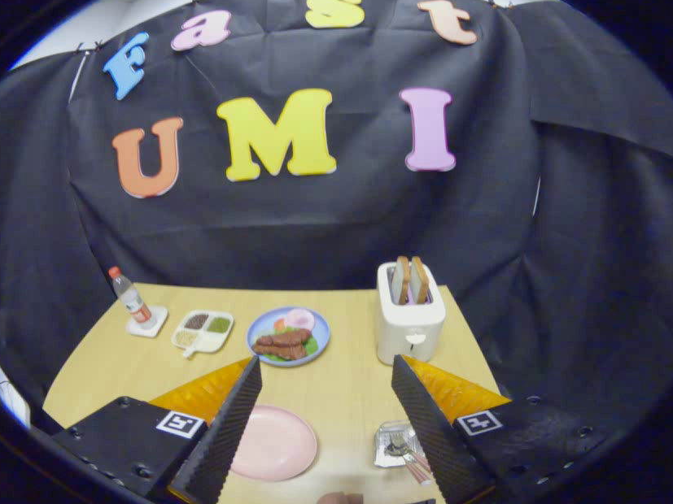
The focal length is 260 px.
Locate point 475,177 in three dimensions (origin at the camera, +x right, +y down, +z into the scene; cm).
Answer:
(45.3, -27.6, 73.4)

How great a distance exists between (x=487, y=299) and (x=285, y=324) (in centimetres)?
80.2

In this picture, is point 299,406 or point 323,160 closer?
point 299,406

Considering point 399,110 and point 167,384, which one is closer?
point 167,384

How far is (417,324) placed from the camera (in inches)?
17.73

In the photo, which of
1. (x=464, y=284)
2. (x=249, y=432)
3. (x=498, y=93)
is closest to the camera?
(x=249, y=432)

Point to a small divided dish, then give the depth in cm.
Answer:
(203,331), 60.3 cm

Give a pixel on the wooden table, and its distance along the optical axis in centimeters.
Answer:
[343,390], 47.5 centimeters

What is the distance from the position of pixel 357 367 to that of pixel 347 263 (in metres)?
0.432

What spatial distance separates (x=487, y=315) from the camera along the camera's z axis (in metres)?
0.955

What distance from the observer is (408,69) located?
580 mm

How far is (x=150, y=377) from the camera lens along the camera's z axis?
1.467ft

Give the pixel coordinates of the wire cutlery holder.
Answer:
(395, 445)

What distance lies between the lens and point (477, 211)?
785mm

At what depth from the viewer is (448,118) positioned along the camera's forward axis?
0.646 m

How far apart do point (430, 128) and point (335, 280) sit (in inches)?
26.02

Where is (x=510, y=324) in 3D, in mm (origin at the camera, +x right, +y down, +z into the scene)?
(731, 351, 880)

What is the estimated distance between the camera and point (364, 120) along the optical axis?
67.4 centimetres

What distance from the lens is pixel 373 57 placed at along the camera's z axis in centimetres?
56.5

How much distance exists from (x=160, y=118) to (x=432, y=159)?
934mm

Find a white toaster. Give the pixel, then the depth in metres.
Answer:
(408, 313), 0.470 metres

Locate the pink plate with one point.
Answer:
[277,443]

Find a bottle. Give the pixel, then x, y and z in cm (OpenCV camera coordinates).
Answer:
[133, 299], at (-56.3, 15.3, 55.1)
